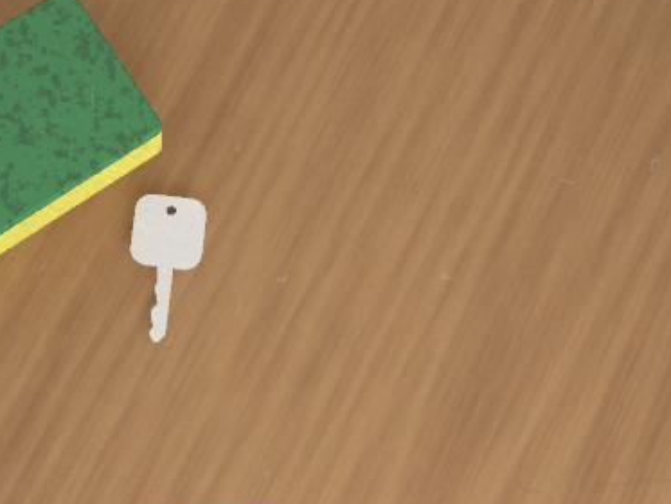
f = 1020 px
z offset the spot at (655, 35) from the spot at (26, 170) ... 90mm
straight-line distance the sponge seen at (0, 137) to the key seen at (166, 245) ... 77mm
the key seen at (166, 245) observed depth ... 395mm
